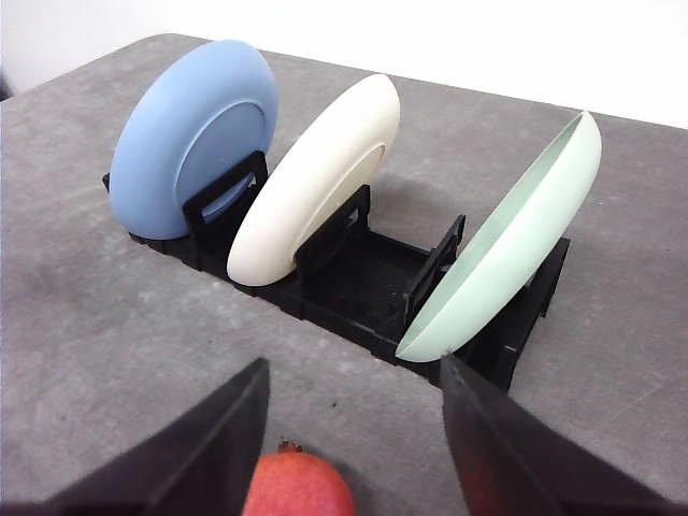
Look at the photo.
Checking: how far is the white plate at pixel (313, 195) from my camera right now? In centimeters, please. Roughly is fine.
32cm
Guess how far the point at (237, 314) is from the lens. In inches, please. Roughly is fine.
17in
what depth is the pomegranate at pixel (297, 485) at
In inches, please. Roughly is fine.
10in
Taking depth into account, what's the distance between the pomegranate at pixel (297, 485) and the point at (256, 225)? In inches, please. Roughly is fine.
6in
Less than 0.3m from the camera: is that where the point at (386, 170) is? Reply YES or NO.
NO
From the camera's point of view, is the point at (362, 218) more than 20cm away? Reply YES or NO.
YES
